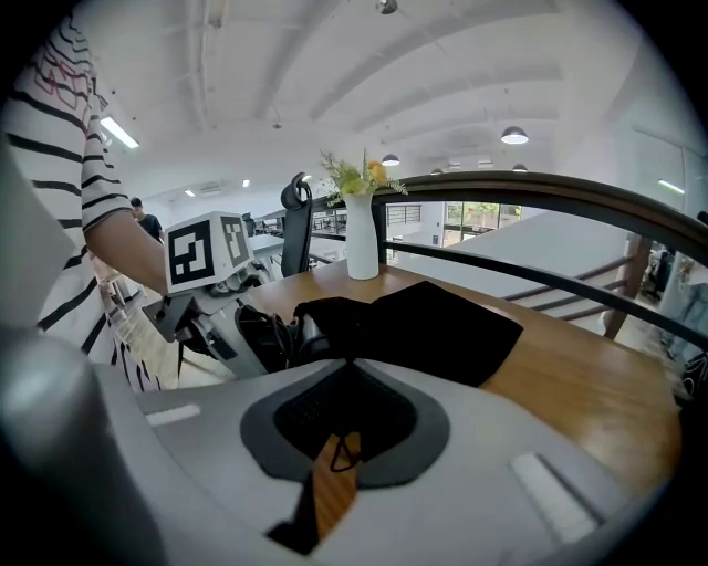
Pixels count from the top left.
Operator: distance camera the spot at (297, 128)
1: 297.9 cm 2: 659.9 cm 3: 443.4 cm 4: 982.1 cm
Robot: 1: 297.9 cm
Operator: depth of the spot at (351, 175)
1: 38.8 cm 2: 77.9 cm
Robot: 1: 38.8 cm
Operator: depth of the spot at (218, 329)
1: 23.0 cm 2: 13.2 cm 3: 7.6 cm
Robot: 2: 13.2 cm
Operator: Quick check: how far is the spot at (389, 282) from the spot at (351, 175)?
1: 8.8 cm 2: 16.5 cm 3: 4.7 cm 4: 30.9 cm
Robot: 4: 30.9 cm
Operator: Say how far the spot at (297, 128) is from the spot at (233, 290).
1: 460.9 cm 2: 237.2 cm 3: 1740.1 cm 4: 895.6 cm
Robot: 1: 460.9 cm
